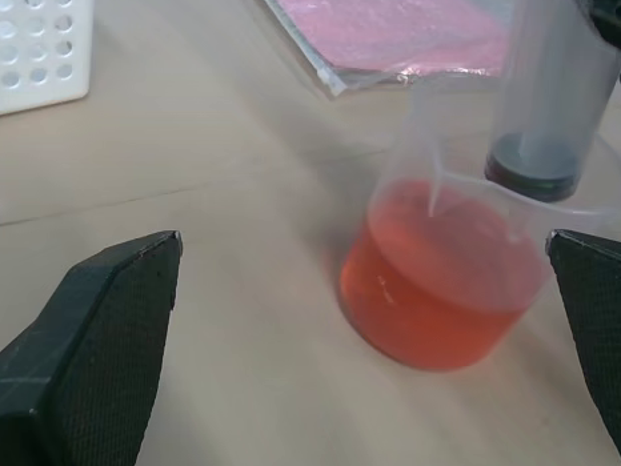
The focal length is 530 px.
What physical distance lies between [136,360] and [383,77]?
1.251 feet

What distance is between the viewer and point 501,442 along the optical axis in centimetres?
21.9

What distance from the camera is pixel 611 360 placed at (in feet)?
0.26

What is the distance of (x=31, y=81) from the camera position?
0.904 ft

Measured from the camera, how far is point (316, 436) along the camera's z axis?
20.0 cm

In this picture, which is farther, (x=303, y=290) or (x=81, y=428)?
(x=303, y=290)

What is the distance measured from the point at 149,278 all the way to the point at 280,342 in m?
0.15

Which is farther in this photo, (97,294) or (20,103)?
(20,103)

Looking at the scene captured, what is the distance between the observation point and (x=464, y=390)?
0.23m

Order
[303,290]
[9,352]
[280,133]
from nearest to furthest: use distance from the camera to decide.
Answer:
[9,352] → [303,290] → [280,133]

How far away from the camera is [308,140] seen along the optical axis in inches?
13.60

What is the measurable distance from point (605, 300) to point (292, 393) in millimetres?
151

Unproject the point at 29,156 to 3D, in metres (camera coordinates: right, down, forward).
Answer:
(-0.150, -0.041, 0.279)

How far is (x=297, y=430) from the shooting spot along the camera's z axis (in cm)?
20.0

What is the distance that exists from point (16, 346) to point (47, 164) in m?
0.25

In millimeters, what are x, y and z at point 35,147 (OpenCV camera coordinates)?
(-151, -47, 285)

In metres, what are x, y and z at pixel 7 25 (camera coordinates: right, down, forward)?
(-0.146, -0.100, 0.247)

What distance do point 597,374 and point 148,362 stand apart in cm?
7.0

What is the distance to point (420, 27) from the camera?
0.48 meters

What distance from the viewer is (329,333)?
23.8 centimetres

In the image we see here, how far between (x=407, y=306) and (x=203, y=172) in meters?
0.14

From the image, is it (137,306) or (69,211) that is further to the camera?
(69,211)

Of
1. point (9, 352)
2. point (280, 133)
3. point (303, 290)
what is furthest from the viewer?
point (280, 133)
